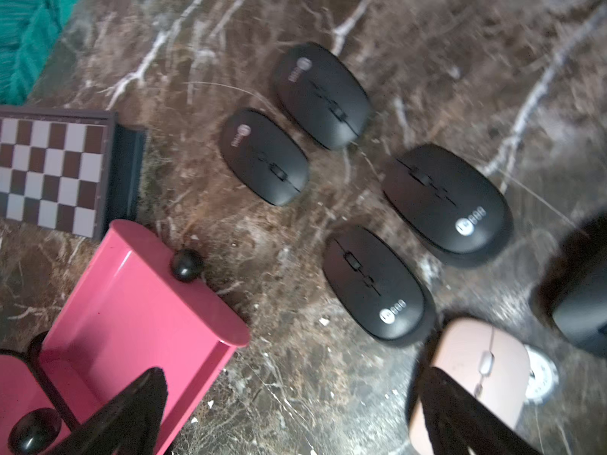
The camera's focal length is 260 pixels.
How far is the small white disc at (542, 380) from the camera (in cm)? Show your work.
Real size ~ 3.6 cm
Opposite edges: (542, 351), (542, 402)
Size in pixels = 402 - 351 = 51 px
Distance = focal length * real size / size in pixels = 260 * 3.6 / 51 = 18.4 cm
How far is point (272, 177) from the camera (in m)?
0.225
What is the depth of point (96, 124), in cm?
26.9
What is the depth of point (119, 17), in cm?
31.0
